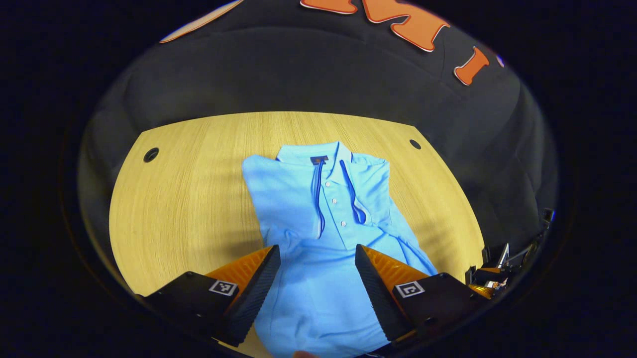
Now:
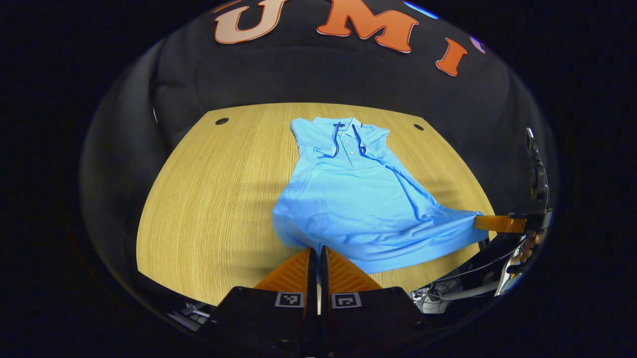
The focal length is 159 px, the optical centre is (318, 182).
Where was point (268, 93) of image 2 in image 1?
[211, 101]
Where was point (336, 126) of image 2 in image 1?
[316, 164]
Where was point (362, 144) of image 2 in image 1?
[357, 201]
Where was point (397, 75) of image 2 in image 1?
[404, 77]
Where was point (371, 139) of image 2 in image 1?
[368, 186]
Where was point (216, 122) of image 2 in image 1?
[144, 157]
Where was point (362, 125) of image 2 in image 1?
[353, 157]
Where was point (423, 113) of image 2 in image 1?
[417, 121]
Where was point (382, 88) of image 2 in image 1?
[379, 93]
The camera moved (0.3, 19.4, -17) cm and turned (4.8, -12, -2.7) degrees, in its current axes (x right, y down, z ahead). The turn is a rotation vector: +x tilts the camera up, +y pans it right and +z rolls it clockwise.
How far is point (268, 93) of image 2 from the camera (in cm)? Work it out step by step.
In image 1: (211, 101)
Lens distortion: too large to triangulate
Depth by eye ≈ 55.3 cm
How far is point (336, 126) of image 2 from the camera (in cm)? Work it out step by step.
In image 1: (316, 164)
Lens distortion: too large to triangulate
Depth by eye ≈ 48.8 cm
